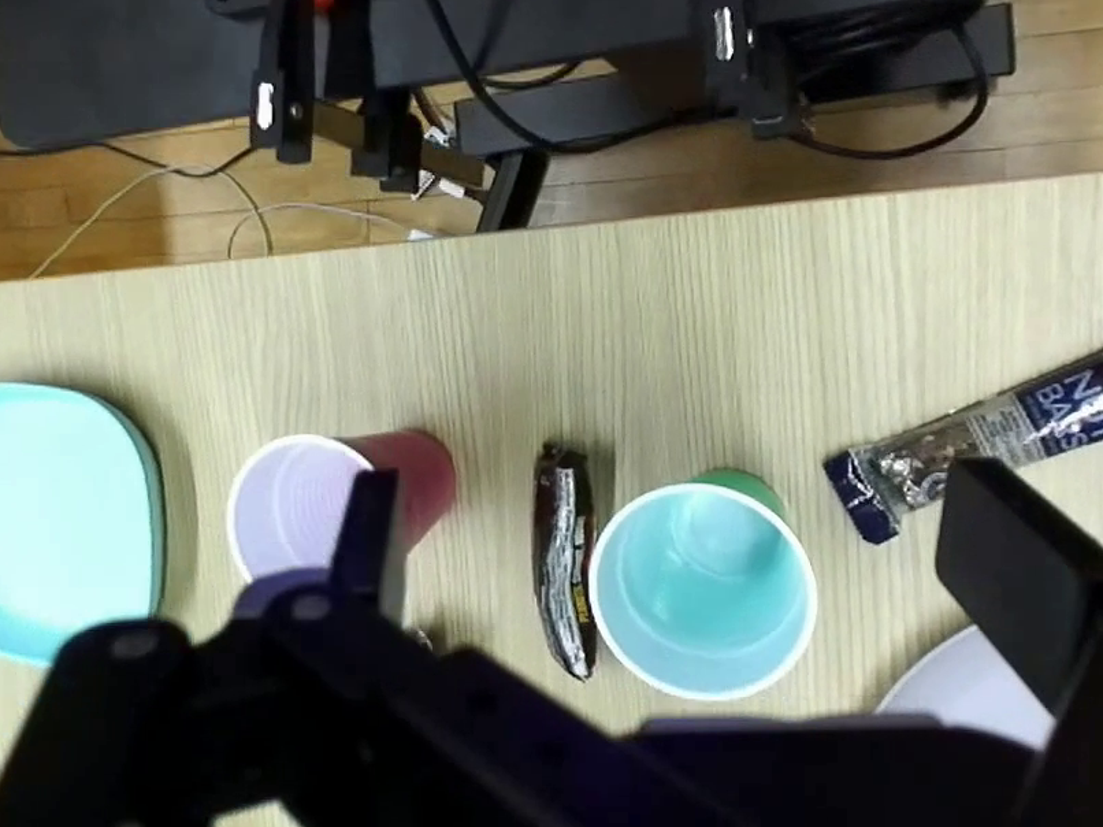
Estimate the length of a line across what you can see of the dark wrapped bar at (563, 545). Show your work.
Real size: about 12.3 cm
Edge pixels: (563, 442), (565, 671)
Size in the image = sqrt((565 - 563)^2 + (671 - 442)^2) = 229 px
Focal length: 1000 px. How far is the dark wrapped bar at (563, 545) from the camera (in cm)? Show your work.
Depth = focal length * real size / size in the image = 1000 * 12.3 / 229 = 53.7 cm
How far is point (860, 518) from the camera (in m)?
0.494
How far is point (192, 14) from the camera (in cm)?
48.0
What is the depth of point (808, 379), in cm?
50.7
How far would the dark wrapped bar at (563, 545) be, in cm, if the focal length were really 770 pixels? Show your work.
Depth = focal length * real size / size in the image = 770 * 12.3 / 229 = 41.4 cm
